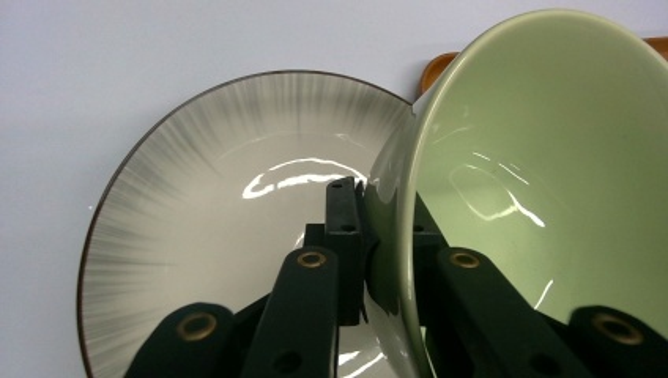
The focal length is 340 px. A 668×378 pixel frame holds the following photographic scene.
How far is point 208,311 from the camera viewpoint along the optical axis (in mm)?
60

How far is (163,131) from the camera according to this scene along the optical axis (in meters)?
0.14

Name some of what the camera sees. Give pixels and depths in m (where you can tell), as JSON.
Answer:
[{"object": "bowl", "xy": [544, 158]}, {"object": "plate", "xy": [213, 205], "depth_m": 0.156}]

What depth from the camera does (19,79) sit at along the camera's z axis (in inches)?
5.82

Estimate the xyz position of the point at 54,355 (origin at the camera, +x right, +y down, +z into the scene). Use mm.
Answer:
(-103, 62, 125)

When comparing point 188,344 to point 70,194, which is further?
point 70,194

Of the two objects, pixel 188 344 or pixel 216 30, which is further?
pixel 216 30

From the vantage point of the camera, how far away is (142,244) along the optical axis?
0.14 metres

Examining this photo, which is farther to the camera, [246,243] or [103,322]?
[246,243]

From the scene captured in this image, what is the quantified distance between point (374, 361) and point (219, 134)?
12.7cm

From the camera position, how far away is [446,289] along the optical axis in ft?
0.21

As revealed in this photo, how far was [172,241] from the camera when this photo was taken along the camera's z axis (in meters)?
0.14

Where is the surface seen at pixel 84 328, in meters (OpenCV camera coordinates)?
(-0.084, 0.047, 0.114)

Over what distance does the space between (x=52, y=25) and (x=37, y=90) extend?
0.115 feet

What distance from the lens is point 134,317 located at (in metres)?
0.13

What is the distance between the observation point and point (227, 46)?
0.606ft

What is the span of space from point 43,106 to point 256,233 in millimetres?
108

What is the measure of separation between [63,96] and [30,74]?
0.053ft
